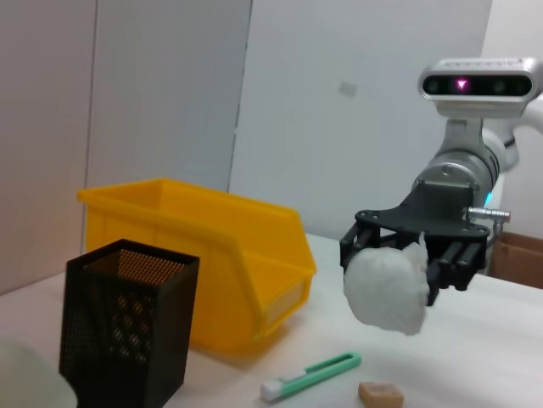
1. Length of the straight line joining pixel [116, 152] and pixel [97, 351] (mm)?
359
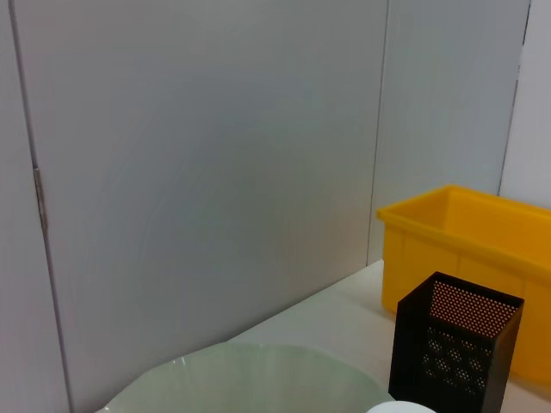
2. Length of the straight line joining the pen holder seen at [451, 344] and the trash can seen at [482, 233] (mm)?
270
